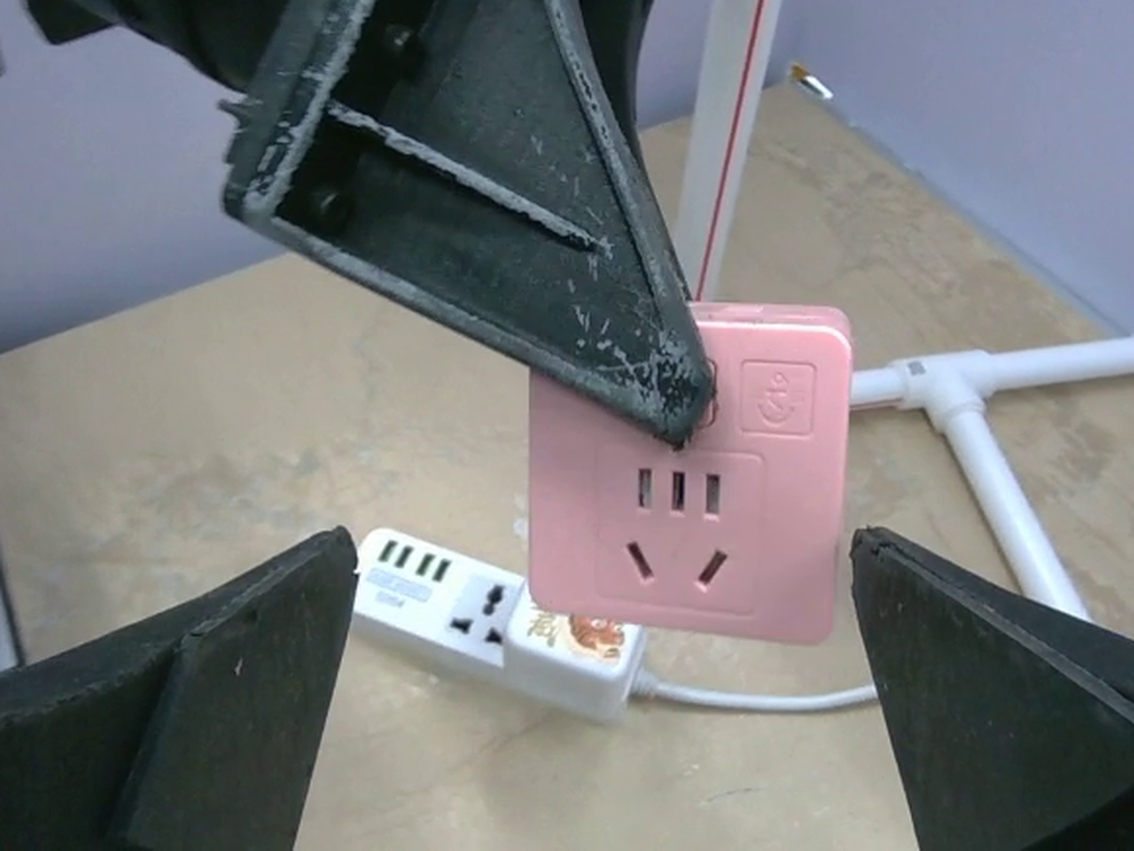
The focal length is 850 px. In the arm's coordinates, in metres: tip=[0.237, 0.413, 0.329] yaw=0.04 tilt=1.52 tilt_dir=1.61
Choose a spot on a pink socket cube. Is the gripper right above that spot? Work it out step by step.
Pink socket cube: pixel (682, 537)
Spot straight below the gripper: (600, 582)
Offset right in the image ≈ 0.014 m
Offset up in the image ≈ 0.005 m
Image right, in the arm's axes = (cos(yaw), sin(yaw)) = (cos(0.04), sin(0.04)) = (0.999, 0.040)
Image up, in the arm's axes = (-sin(yaw), cos(yaw)) = (-0.040, 0.999)
Move = offset right · image right + offset up · image up = 0.014 · (0.999, 0.040) + 0.005 · (-0.040, 0.999) = (0.014, 0.006) m
Goal = tip + move = (0.237, 0.413) + (0.014, 0.006) = (0.251, 0.419) m
Distance to move = √(0.014² + 0.006²) = 0.015 m
Lined up (within 0.02 m)? 0.015 < 0.02, so yes
